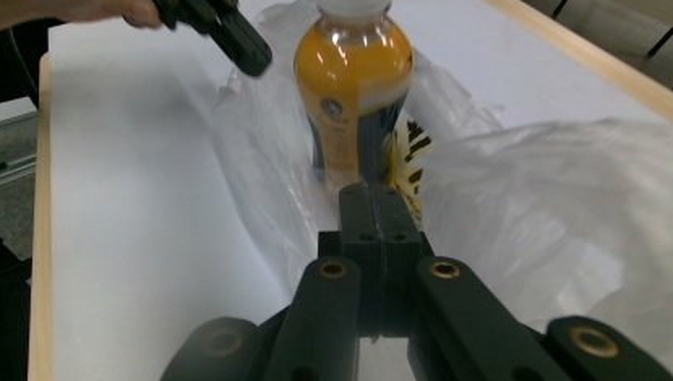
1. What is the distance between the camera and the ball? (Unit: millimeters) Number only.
Not in this picture.
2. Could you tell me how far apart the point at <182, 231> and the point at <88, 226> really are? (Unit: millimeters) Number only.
75
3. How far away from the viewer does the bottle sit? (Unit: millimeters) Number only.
160
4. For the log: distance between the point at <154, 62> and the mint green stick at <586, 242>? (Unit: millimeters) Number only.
No mint green stick visible.
